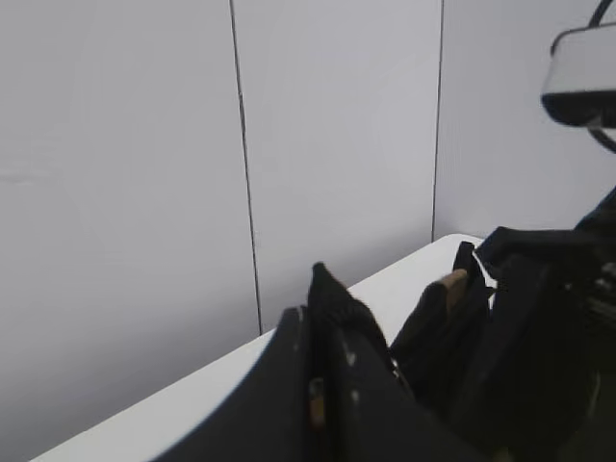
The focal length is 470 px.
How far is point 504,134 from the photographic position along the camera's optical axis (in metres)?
0.802

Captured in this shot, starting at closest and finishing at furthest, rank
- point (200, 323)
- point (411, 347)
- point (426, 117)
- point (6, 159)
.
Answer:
point (411, 347) → point (6, 159) → point (200, 323) → point (426, 117)

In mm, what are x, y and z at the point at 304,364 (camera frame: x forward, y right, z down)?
(90, -1, 28)

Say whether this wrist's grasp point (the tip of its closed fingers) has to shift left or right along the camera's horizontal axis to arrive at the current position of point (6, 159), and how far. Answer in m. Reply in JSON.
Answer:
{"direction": "left", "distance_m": 0.280}

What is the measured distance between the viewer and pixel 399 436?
0.222 feet

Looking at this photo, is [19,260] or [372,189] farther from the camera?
[372,189]

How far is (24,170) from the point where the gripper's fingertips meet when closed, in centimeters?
43.2

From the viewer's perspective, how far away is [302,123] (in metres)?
0.668

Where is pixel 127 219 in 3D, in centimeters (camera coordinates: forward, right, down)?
(52.7, -20.3, 0.3)

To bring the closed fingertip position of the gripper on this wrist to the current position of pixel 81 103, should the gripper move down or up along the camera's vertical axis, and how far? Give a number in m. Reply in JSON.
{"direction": "up", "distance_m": 0.145}

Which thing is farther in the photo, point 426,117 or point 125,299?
point 426,117

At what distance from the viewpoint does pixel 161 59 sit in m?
0.515

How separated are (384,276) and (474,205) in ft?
0.925

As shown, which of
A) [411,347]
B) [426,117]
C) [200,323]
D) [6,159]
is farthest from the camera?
[426,117]

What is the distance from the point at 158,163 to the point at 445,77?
1.829 ft

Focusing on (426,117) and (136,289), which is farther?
(426,117)

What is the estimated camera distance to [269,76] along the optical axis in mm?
614

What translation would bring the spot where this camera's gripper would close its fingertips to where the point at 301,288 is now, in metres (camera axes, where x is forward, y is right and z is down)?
(0.623, -0.016, 0.079)

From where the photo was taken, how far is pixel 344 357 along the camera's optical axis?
0.092 m

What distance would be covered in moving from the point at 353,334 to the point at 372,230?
2.419 feet

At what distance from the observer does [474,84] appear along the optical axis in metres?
0.817

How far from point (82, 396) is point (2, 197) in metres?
0.238

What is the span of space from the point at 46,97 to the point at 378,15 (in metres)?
0.489

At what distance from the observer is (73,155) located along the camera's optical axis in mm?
475

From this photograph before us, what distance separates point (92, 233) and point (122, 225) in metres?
0.032

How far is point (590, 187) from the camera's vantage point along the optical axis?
2.372ft

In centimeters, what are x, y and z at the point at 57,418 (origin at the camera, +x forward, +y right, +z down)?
(51.5, -27.4, 21.7)
